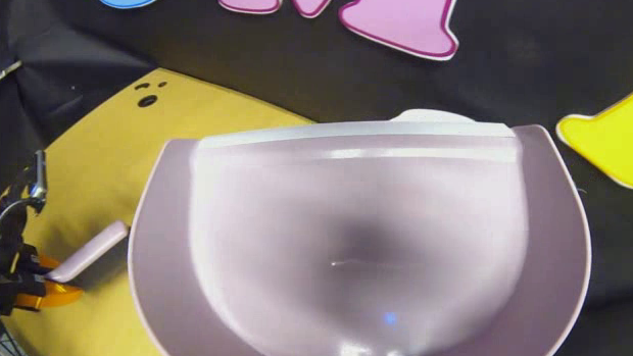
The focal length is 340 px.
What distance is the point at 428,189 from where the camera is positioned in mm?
167

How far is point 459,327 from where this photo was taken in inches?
5.04

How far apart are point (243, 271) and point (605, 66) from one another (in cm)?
38.8

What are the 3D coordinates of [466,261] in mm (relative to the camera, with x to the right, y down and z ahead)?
(75, 46, 147)

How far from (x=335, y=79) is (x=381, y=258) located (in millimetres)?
390

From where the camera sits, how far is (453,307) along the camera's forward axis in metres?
0.135

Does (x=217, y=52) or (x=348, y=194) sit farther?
(x=217, y=52)

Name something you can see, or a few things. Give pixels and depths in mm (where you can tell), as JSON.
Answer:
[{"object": "broom", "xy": [94, 251]}, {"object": "lilac dustpan", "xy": [361, 260], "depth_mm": 162}, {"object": "bin", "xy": [432, 115]}]

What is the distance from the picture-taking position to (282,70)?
1.726 ft

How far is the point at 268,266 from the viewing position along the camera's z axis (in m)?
0.166

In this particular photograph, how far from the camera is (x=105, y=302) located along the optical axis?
37.5 centimetres

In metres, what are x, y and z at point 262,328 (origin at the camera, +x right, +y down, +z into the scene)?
(-0.029, 0.084, 0.146)

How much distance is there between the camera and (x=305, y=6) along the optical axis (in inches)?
15.02

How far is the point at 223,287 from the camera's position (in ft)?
0.525

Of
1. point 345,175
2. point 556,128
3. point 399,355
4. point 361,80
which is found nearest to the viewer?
point 399,355

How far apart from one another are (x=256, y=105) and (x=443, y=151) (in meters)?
0.553

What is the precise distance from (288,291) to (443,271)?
3.17 inches

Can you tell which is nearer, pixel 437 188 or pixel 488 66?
pixel 437 188
